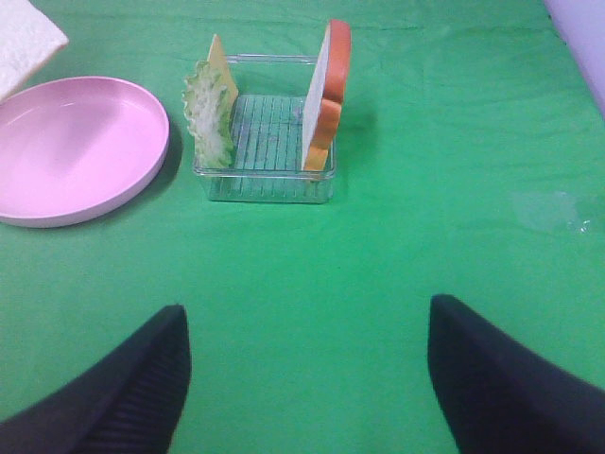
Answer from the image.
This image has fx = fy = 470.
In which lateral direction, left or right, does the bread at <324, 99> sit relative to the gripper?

right

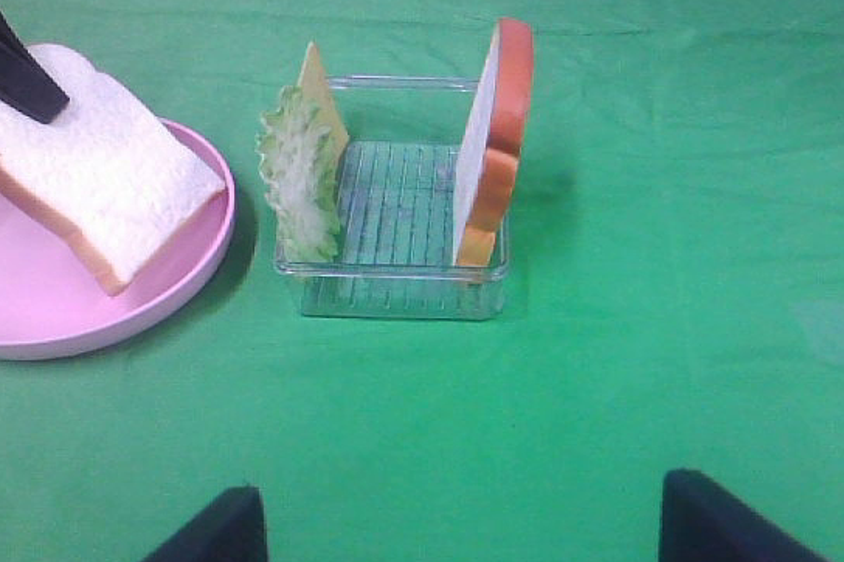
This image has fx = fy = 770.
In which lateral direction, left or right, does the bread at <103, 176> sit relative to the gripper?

left

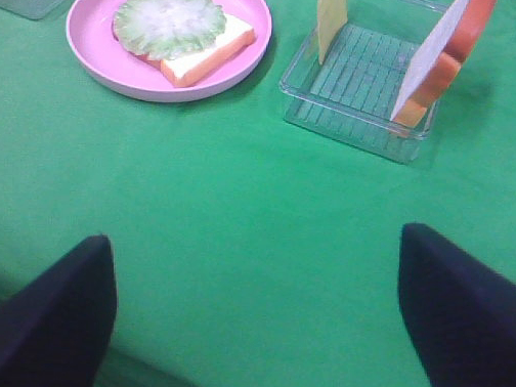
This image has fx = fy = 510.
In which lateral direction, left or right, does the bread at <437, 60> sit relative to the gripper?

right

